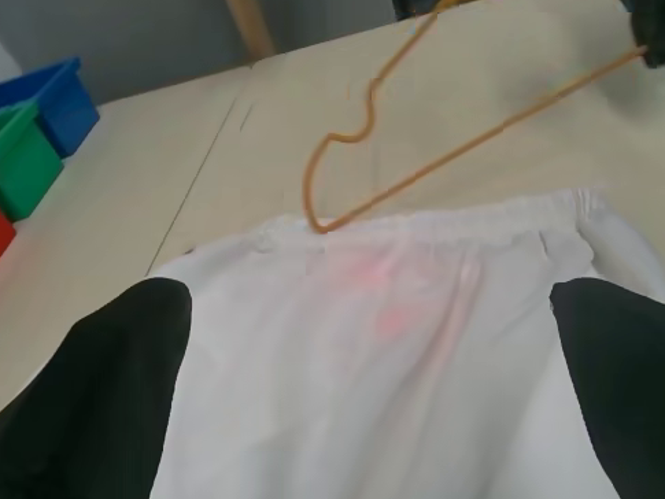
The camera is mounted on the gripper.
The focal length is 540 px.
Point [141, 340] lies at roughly 0.080 m from the camera.
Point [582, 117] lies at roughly 0.374 m from the camera.
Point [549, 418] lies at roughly 0.221 m from the camera.
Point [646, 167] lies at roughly 0.319 m from the camera.
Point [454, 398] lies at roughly 0.238 m from the camera.
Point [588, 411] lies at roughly 0.090 m from the camera.
